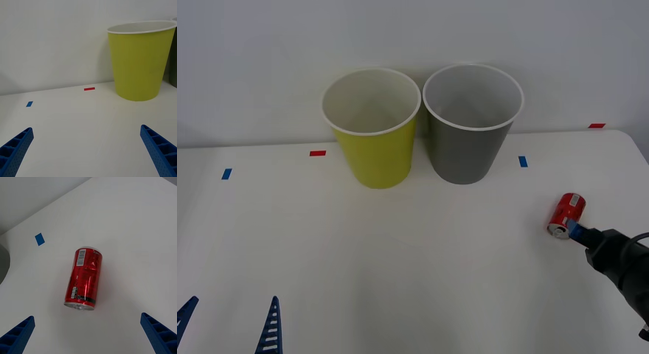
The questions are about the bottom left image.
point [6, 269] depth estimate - 0.352m
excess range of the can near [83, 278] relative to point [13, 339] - 0.129m
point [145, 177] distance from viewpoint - 0.380m
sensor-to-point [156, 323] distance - 0.119m
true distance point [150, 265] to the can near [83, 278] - 0.129m
